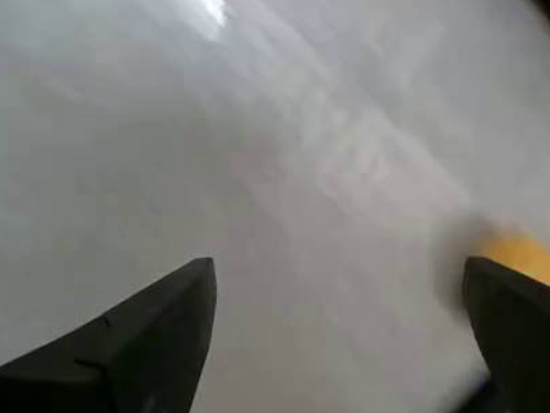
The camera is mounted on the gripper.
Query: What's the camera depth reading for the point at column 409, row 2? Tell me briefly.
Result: 9.2 inches from the camera.
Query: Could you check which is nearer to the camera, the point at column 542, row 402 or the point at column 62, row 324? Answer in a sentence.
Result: Pretty sure it's the point at column 542, row 402.
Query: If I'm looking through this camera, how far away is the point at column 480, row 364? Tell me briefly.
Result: Around 12.1 inches.
